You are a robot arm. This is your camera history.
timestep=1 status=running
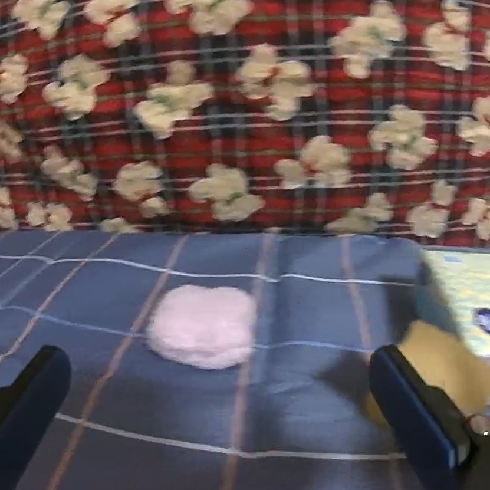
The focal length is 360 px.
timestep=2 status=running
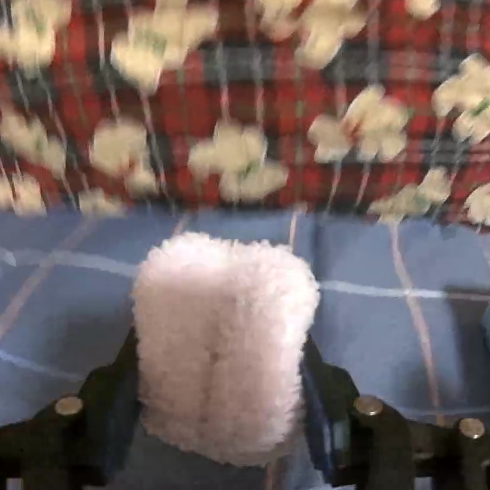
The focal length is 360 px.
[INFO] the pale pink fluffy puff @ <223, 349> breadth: 5.1 cm
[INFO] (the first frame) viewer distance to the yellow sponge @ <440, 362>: 14.9 cm
